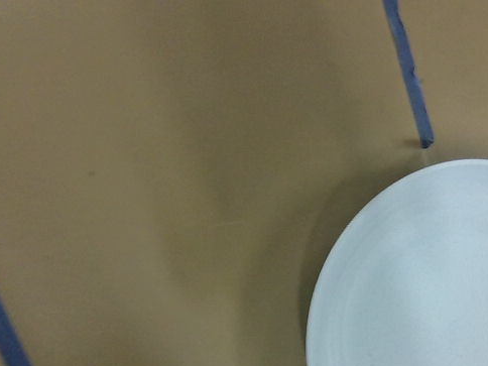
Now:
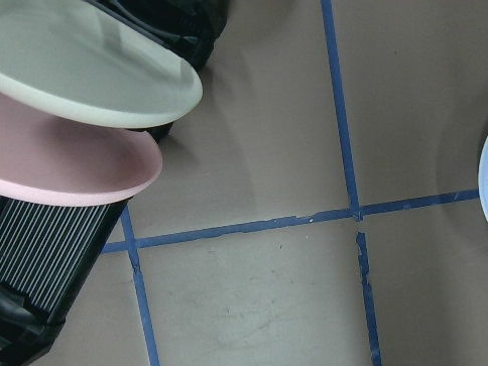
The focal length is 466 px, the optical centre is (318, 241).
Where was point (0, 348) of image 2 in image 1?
out of view
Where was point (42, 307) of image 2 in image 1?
out of view
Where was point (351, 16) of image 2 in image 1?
out of view
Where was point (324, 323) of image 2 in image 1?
out of view
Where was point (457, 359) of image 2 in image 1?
out of view
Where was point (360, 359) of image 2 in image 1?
out of view
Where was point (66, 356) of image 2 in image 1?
out of view
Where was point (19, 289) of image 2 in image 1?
out of view
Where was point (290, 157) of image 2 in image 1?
out of view
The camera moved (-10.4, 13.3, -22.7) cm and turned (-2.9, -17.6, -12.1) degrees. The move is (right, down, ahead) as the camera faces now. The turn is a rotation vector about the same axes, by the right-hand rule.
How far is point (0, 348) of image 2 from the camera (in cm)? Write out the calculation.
Match in image 1: out of view, so can't triangulate
Estimated depth ≈ 45.0 cm
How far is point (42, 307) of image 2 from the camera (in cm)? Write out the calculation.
Match in image 1: out of view, so can't triangulate
Estimated depth ≈ 47.4 cm
